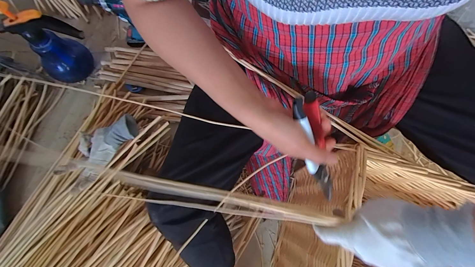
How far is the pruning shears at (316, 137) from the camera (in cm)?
32.0
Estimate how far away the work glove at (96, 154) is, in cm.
55.5
